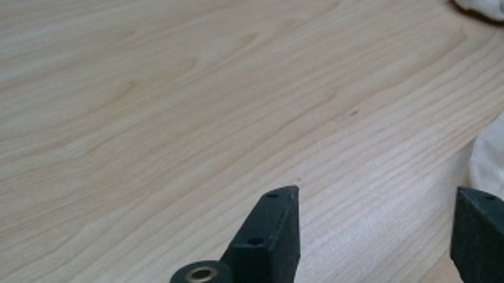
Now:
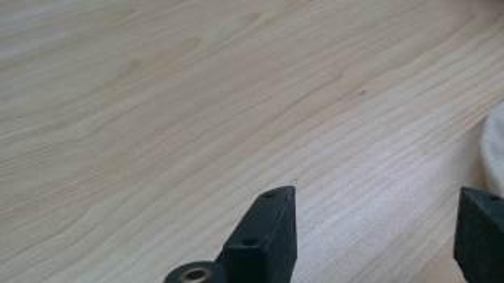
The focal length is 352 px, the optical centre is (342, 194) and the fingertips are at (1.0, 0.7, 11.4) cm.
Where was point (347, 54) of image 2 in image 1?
[340, 74]
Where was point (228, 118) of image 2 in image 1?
[222, 138]
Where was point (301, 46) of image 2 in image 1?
[295, 66]
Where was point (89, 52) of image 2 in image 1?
[89, 73]
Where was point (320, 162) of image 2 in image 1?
[311, 182]
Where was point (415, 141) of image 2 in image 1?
[406, 161]
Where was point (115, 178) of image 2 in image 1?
[109, 198]
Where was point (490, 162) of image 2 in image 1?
[477, 183]
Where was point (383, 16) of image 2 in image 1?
[377, 37]
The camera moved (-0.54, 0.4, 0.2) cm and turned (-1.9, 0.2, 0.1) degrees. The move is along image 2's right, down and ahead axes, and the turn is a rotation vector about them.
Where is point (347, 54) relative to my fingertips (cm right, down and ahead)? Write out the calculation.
Match in image 1: (340, 74)
Lens distortion: small
Without the rotation = (340, 74) rotated by (1.9, -0.2, -0.1) degrees = (339, 61)
Disparity in x = 339 - 347 = -8 px, too small to triangulate
Estimated depth ≈ 23.4 cm
Right of the camera = (x - centre x) · depth / focal length = (347 - 342) · 23.4 / 352 = 0.3 cm
Down from the camera = (y - centre y) · depth / focal length = (54 - 194) · 23.4 / 352 = -9.3 cm
Offset = (right, down, depth) - fingertips = (0.3, -9.3, 23.4) - (1.0, 0.7, 11.4) = (-0.7, -10.0, 12.0) cm
Between the fingers? no
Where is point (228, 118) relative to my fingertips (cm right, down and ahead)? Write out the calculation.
Match in image 1: (222, 138)
Lens distortion: small
Without the rotation = (222, 138) rotated by (1.9, -0.2, -0.1) degrees = (220, 126)
Disparity in x = 220 - 228 = -8 px, too small to triangulate
Estimated depth ≈ 19.7 cm
Right of the camera = (x - centre x) · depth / focal length = (228 - 342) · 19.7 / 352 = -6.4 cm
Down from the camera = (y - centre y) · depth / focal length = (118 - 194) · 19.7 / 352 = -4.3 cm
Offset = (right, down, depth) - fingertips = (-6.4, -4.3, 19.7) - (1.0, 0.7, 11.4) = (-7.4, -5.0, 8.3) cm
Between the fingers? no
